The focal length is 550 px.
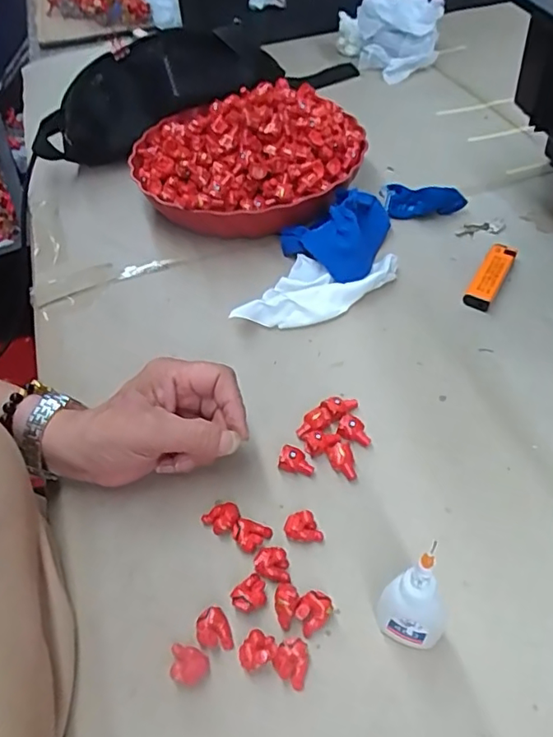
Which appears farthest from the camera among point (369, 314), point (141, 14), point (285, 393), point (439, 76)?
point (141, 14)

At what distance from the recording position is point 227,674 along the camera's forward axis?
30.8 cm

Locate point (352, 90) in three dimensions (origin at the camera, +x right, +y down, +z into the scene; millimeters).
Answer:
(109, -397, 791)

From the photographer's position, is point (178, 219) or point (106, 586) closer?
point (106, 586)

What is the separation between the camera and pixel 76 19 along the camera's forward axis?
97.4 centimetres

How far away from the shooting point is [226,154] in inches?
20.65

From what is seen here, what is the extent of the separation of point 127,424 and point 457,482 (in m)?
0.220

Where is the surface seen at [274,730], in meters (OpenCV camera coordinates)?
(-0.001, 0.190, 0.290)

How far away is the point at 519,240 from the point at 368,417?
0.263m

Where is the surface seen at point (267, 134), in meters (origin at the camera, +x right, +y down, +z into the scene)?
(-0.009, -0.217, 0.514)

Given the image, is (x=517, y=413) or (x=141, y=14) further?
(x=141, y=14)

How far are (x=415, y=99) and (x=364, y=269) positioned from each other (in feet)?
1.298

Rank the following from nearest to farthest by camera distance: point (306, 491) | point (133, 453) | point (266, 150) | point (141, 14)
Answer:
1. point (133, 453)
2. point (306, 491)
3. point (266, 150)
4. point (141, 14)

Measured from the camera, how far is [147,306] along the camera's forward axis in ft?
1.663

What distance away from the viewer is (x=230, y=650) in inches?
12.40

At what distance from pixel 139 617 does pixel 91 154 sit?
0.521 metres

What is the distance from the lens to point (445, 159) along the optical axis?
0.702 metres

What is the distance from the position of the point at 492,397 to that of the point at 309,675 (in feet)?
0.773

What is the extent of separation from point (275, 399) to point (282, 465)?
2.42 inches

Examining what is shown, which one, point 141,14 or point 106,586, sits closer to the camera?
point 106,586

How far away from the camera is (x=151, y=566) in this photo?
351 mm

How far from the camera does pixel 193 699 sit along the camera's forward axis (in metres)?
0.302

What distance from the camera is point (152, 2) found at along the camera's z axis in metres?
0.905
